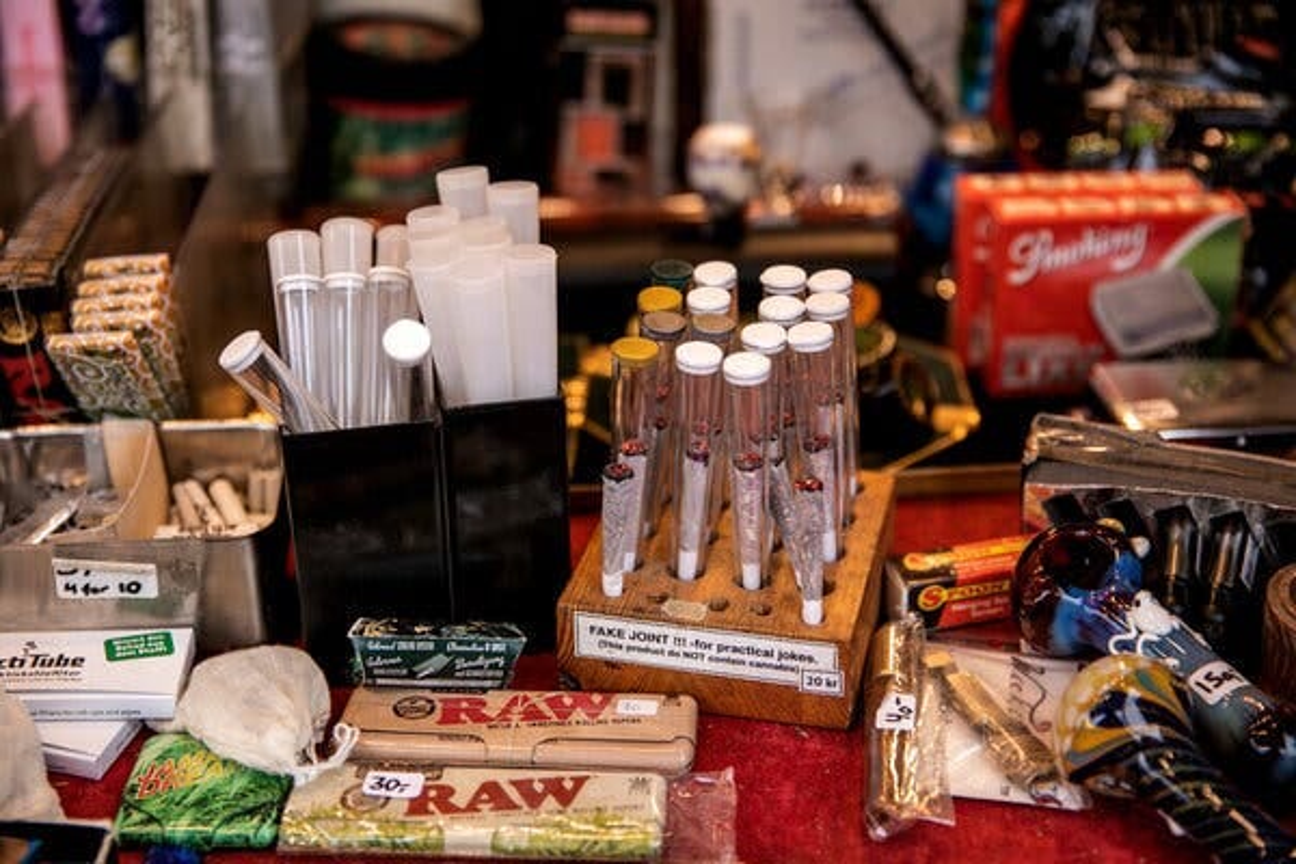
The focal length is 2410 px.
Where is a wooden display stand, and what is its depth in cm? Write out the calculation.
Position in the image: (731, 625)
Opposite edges: (558, 646), (878, 608)
Apparent size = √((878 − 558)² + (646 − 608)²) = 322 px
True size ≈ 11.0 cm
Depth = focal length × true size / apparent size = 2410 × 11.0 / 322 = 82.3 cm
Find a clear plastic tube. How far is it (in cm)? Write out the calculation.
Position in the image: (817, 420)
Opposite edges: (808, 322), (832, 560)
Apparent size = √((832 − 808)² + (560 − 322)²) = 239 px
True size ≈ 8.2 cm
Depth = focal length × true size / apparent size = 2410 × 8.2 / 239 = 82.7 cm
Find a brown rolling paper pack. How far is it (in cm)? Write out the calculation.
Position in the image: (528, 726)
Opposite edges: (342, 718), (696, 735)
Apparent size = √((696 − 342)² + (735 − 718)²) = 354 px
True size ≈ 11.9 cm
Depth = focal length × true size / apparent size = 2410 × 11.9 / 354 = 81.0 cm
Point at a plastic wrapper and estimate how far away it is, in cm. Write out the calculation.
Position in the image: (478, 815)
Opposite edges: (284, 811), (664, 815)
Apparent size = √((664 − 284)² + (815 − 811)²) = 380 px
True size ≈ 12.2 cm
Depth = focal length × true size / apparent size = 2410 × 12.2 / 380 = 77.4 cm
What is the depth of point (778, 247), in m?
1.096
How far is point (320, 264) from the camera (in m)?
0.835
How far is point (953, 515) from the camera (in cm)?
95.6
